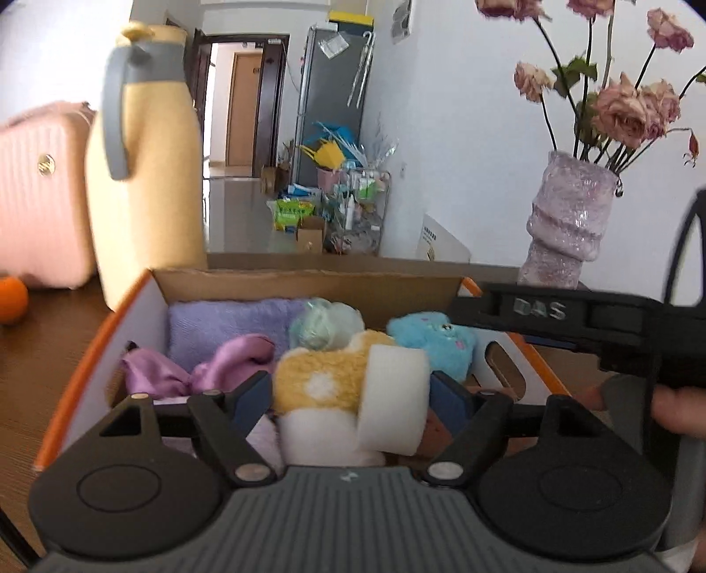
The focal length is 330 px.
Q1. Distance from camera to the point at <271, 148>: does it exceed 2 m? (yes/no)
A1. Yes.

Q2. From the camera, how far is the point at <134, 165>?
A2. Close to 0.237 m.

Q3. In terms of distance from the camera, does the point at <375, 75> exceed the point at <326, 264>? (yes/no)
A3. Yes.

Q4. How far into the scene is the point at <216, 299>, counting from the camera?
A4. That's 0.298 m.

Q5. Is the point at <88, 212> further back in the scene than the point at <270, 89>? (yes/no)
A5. No.

